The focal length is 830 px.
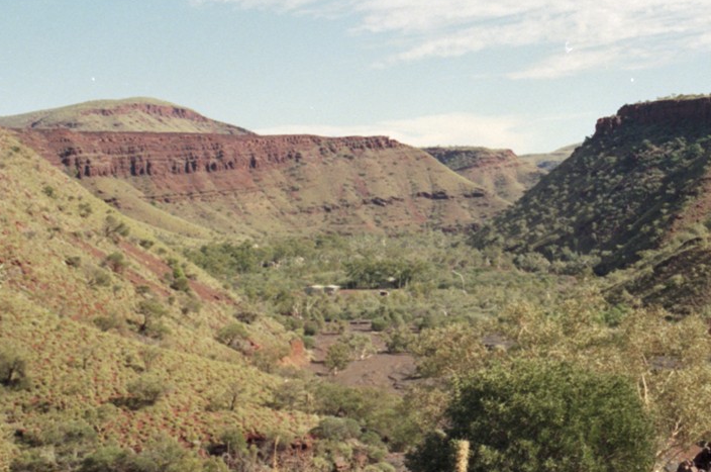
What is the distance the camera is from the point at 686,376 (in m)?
19.9

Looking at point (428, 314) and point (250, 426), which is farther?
point (428, 314)

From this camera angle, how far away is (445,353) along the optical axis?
27598mm

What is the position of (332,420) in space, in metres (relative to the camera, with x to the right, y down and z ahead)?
(-0.97, 8.21, 36.66)

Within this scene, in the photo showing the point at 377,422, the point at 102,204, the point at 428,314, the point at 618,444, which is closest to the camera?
the point at 618,444

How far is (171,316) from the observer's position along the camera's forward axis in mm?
46537

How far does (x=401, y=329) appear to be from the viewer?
6900 centimetres

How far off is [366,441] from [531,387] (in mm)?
22327

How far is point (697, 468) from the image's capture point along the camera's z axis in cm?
1167

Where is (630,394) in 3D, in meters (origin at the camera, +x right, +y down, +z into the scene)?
(5.64, 3.26, 16.28)

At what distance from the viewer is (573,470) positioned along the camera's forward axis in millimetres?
14665

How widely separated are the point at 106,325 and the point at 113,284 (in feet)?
18.9

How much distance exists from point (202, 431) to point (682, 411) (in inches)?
777

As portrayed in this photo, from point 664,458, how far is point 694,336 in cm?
543

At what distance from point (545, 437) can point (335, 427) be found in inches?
862

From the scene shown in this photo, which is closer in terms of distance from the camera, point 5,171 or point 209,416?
point 209,416

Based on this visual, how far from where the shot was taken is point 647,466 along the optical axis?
15.4 metres

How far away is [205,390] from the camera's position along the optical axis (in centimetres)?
3607

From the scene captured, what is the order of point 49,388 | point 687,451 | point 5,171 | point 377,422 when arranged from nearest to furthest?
1. point 687,451
2. point 49,388
3. point 377,422
4. point 5,171

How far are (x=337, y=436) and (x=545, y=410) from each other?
2125 cm

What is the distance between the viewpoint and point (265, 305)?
252 ft

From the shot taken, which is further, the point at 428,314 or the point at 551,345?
the point at 428,314

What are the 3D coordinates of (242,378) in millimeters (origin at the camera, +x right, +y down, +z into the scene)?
(-5153, 6673, 39231)
